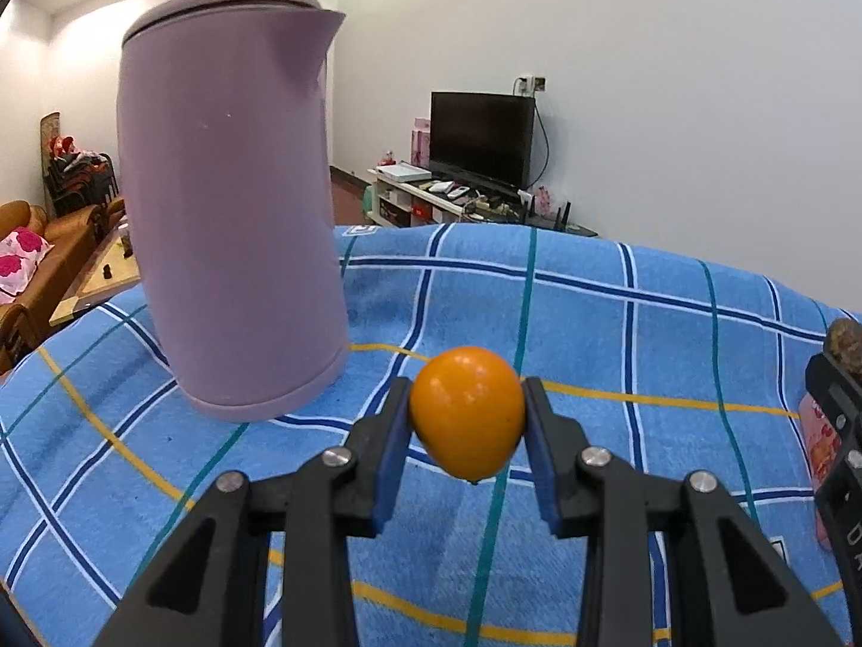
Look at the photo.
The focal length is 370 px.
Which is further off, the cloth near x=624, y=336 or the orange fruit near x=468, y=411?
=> cloth
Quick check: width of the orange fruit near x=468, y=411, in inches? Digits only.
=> 1.4
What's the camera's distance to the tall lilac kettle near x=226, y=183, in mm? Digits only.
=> 129
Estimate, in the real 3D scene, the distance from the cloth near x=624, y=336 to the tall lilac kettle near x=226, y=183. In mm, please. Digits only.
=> 259
